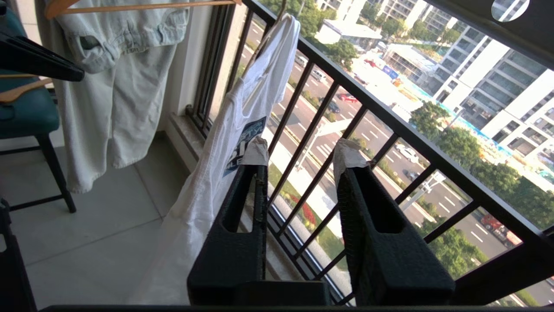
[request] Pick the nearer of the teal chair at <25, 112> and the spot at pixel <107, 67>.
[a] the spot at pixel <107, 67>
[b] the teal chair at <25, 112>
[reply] a
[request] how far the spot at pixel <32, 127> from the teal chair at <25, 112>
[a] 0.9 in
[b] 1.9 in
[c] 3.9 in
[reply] b
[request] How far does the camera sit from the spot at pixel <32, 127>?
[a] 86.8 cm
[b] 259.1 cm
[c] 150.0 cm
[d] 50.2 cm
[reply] a
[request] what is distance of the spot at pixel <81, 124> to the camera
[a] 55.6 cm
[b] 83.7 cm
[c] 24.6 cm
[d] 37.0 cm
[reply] b
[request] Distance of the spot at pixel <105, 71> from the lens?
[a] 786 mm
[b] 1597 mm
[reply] a
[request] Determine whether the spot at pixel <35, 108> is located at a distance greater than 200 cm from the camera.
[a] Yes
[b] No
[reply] b
